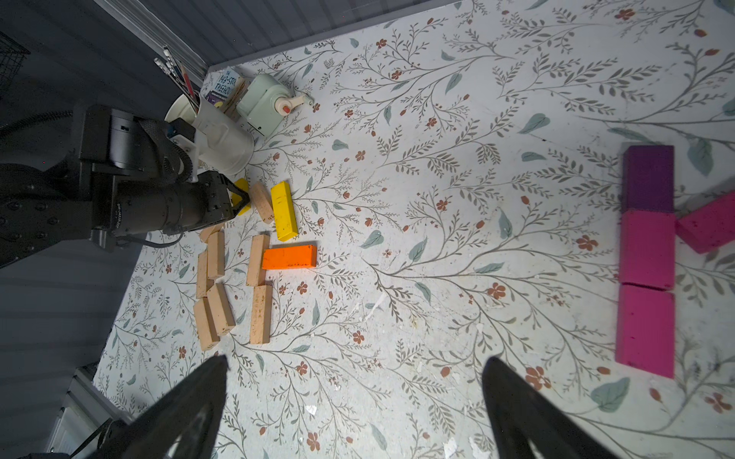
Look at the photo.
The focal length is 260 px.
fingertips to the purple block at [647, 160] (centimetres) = right: 26.2, then up: 3.3, then forward: 17.3
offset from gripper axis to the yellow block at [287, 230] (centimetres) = left: 10.7, then down: 9.4
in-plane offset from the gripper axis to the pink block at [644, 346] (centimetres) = right: 22.6, then down: 8.3
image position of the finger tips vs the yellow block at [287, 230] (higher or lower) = lower
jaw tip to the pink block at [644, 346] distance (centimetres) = 25.4
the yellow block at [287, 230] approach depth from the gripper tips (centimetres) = 28.4
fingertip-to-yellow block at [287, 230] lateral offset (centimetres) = left: 10.7
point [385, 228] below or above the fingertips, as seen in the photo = above
